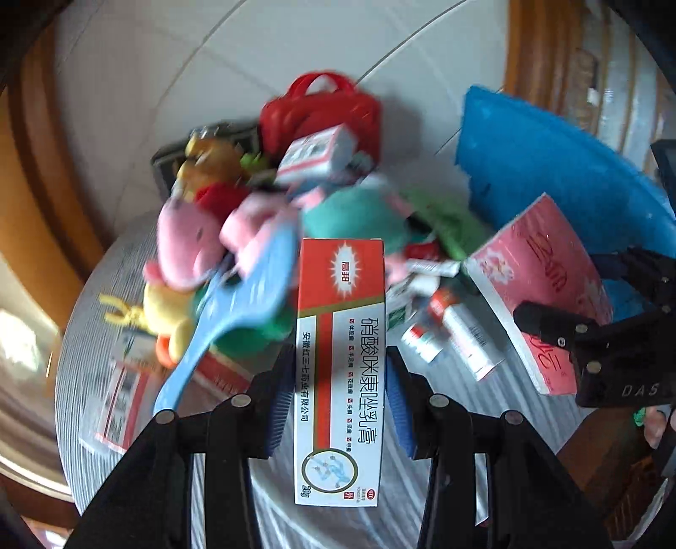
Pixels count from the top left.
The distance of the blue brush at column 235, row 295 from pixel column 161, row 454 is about 190 mm.
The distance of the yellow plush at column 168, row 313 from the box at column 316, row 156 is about 286 mm.
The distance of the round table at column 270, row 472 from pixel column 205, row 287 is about 219 mm.
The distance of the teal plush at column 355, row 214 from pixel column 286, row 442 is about 252 mm.
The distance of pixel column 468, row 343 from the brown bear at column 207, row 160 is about 465 mm.
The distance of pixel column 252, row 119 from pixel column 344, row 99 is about 257 mm.
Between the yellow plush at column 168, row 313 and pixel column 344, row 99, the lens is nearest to the yellow plush at column 168, row 313.
